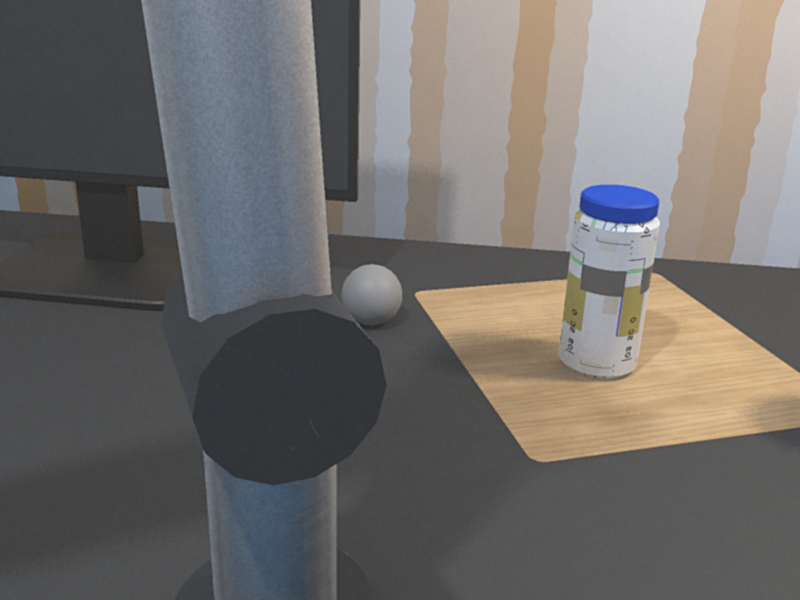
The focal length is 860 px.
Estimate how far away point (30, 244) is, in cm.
94.7
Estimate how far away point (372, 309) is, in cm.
77.7
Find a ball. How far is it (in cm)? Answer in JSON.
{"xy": [372, 294], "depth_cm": 77.4}
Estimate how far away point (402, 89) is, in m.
1.160
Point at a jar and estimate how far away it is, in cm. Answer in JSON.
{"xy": [608, 280], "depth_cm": 68.2}
